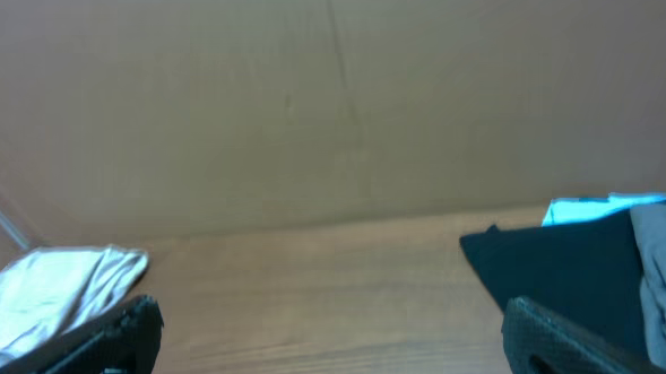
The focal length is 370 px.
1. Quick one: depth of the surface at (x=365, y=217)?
Seen from the camera, the surface at (x=365, y=217) lies at a depth of 71.3 centimeters.
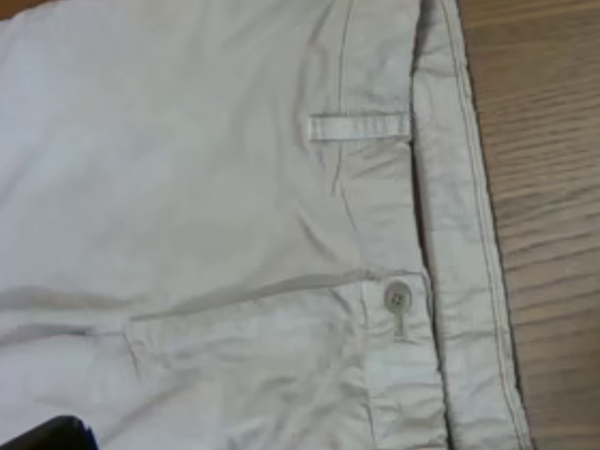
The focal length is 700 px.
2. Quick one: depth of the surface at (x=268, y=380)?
Seen from the camera, the surface at (x=268, y=380) lies at a depth of 41.7 centimeters.
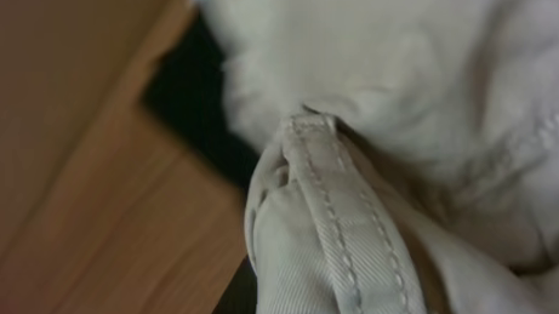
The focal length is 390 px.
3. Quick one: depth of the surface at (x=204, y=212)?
Seen from the camera, the surface at (x=204, y=212) lies at a depth of 38.2 centimeters.
